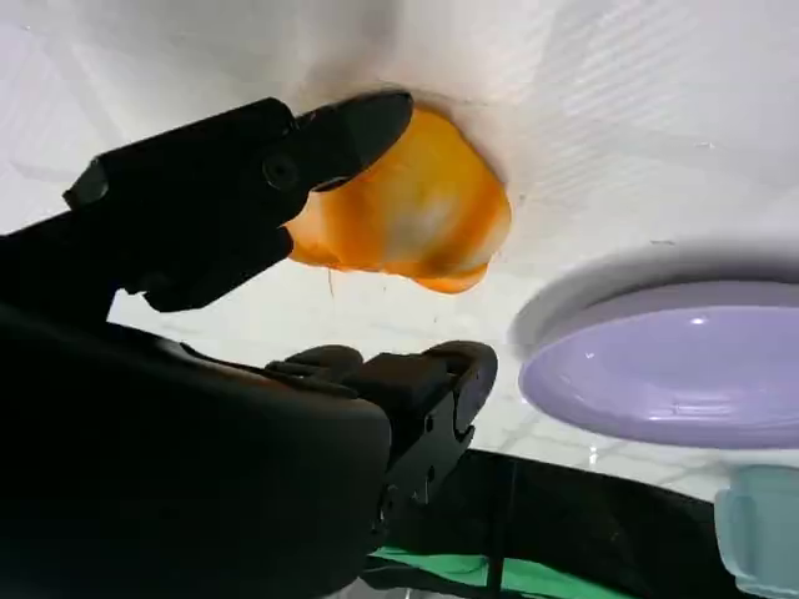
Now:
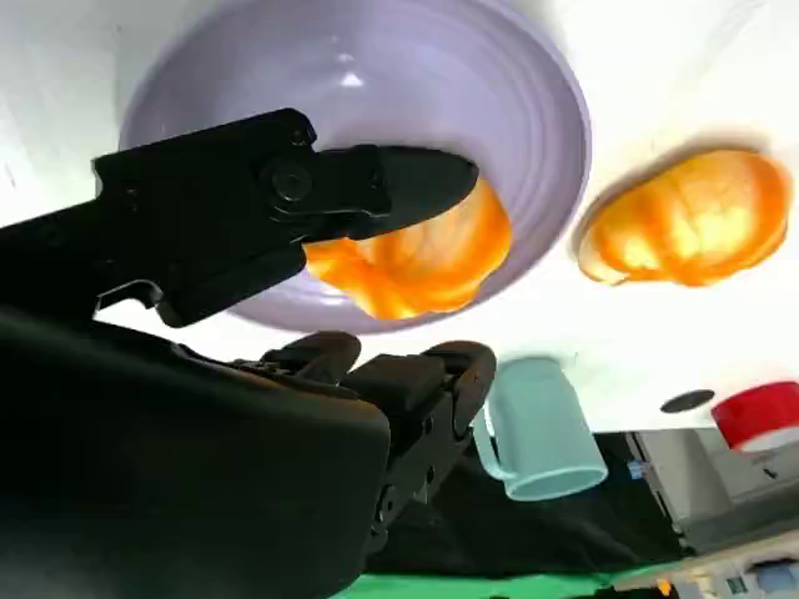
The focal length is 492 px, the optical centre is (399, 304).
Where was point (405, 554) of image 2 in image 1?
[584, 563]
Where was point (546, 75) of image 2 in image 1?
out of view
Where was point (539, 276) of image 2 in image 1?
out of view
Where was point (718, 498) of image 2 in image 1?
out of view
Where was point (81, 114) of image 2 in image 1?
[502, 302]
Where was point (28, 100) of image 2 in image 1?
[473, 294]
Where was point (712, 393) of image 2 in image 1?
out of view
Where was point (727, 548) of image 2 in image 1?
out of view
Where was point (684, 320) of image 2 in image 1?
out of view
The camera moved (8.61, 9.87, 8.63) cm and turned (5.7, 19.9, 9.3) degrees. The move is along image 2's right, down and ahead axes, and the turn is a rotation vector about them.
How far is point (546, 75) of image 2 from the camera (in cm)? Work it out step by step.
In image 1: out of view, so can't triangulate
Depth ≈ 18.1 cm
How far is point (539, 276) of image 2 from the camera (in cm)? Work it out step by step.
In image 1: out of view, so can't triangulate
Depth ≈ 31.6 cm
